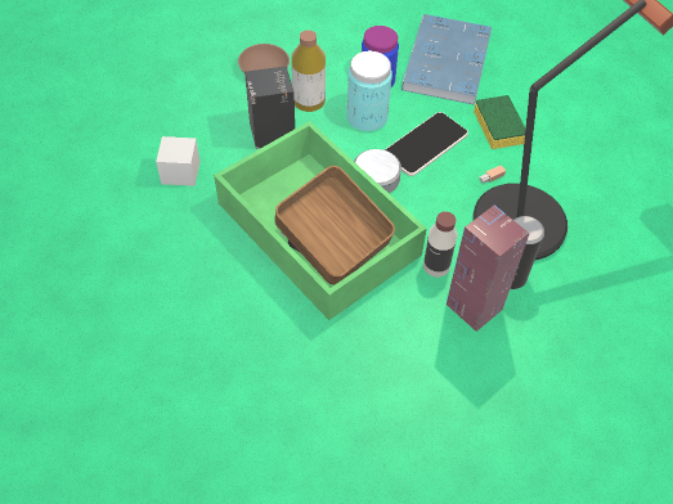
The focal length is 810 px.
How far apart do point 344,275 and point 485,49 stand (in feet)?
2.078

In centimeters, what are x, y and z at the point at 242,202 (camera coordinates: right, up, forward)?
(-15.0, 8.0, 131.4)

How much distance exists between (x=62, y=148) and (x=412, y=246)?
65.8 centimetres

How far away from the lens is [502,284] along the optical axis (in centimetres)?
119.7

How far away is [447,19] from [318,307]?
2.400 ft

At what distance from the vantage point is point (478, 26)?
1.659m

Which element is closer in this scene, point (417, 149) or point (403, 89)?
point (417, 149)

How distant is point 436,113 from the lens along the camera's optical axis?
153.2cm

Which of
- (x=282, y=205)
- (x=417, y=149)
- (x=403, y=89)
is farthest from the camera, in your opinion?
(x=403, y=89)

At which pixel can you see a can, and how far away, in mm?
[381,167], 1415 mm

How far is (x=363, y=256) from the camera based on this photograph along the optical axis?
4.182ft

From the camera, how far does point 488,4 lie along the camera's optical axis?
1.737 m

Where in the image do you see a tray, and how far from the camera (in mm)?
[333,224], 1329 mm

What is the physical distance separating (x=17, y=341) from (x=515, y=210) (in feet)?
2.712

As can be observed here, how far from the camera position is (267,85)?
1.396m

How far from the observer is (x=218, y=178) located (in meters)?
1.343

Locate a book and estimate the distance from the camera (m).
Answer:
[447, 59], 1.598 m

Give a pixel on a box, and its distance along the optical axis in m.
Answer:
[485, 266], 1.141 m

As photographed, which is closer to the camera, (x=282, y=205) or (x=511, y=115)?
(x=282, y=205)

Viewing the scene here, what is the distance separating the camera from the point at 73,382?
1209mm

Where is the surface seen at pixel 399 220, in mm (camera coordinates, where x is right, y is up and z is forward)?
(104, 52, 1331)
